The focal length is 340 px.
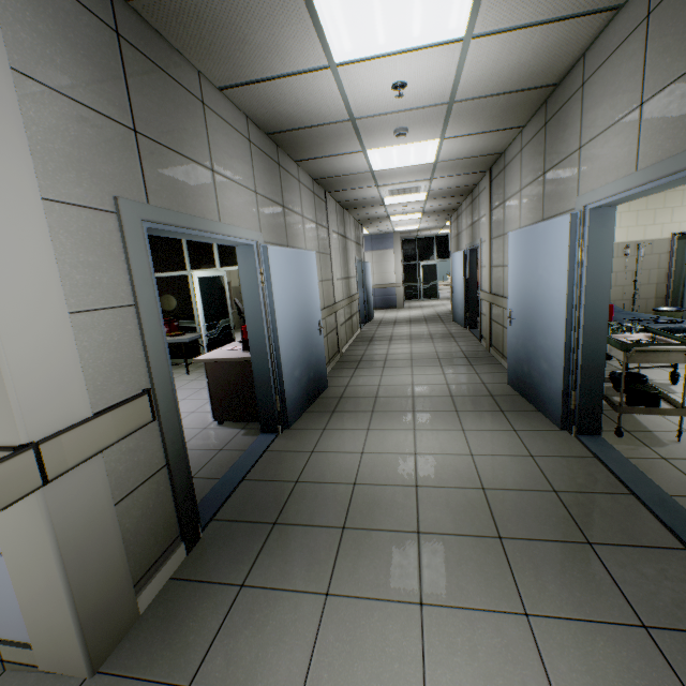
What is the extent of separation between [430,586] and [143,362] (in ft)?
6.63

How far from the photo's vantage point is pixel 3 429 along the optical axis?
133 cm

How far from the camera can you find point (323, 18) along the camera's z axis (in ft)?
7.14

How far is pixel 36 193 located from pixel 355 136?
3.54 meters

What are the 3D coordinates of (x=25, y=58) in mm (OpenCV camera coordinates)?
(-1306, -1169, 1409)

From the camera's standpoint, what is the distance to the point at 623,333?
12.0ft

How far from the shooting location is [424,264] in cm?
1772

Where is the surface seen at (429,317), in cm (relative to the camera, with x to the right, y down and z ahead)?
(298, -87, 1184)

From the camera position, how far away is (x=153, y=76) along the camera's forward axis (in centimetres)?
214

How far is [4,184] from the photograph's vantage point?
130 centimetres

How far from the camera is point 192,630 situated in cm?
173

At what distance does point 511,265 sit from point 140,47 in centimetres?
411

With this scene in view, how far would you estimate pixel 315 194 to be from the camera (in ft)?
19.4

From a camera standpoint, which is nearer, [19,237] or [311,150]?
[19,237]

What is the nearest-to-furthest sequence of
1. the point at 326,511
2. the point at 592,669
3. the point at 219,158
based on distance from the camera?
the point at 592,669
the point at 326,511
the point at 219,158

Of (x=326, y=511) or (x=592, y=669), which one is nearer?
(x=592, y=669)

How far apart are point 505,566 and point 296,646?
120 cm

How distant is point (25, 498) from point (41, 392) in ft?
1.43

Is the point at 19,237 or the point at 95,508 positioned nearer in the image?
the point at 19,237

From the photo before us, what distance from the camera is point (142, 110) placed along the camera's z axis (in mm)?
2031

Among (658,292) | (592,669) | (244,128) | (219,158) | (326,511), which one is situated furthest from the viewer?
(658,292)

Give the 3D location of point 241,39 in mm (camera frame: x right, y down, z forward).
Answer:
(-678, -2033, 2295)

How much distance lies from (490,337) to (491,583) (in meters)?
5.32
